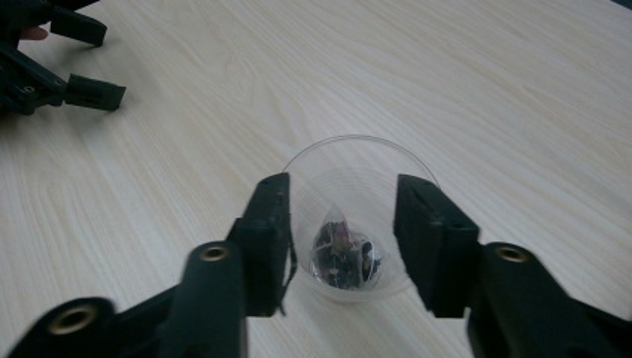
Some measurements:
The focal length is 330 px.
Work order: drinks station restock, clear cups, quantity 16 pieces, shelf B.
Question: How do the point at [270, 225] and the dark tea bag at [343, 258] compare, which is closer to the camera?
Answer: The point at [270, 225] is closer.

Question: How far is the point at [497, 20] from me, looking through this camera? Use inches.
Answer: 12.9 inches from the camera.

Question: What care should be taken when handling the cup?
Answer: Squeeze gently and keep it upright.

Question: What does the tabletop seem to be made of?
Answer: It seems to be made of pale wood or a wood-look laminate.

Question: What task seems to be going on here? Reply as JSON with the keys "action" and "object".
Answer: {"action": "grasping or releasing", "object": "clear cup with a dark-filled packet inside"}

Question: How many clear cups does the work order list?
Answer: 16 pieces

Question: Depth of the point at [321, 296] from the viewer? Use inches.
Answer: It's roughly 8.0 inches from the lens.

